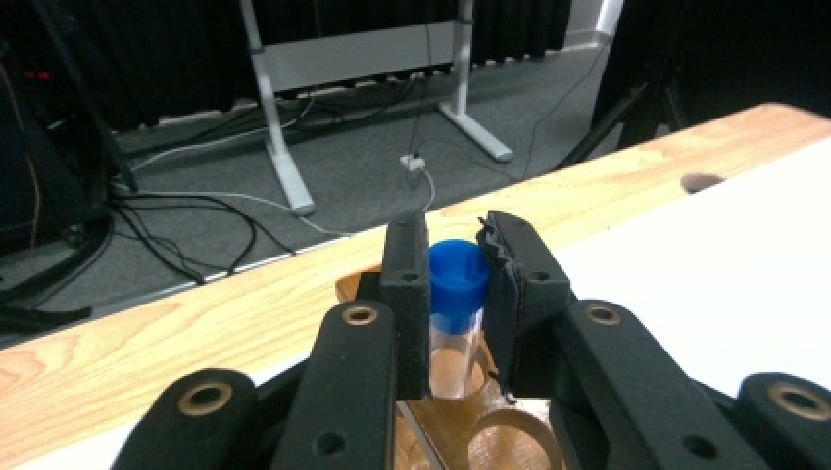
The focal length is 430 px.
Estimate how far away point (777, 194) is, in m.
0.334
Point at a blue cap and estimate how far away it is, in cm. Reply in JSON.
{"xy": [459, 273], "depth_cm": 9.7}
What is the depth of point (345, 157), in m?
1.584
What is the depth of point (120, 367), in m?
0.236
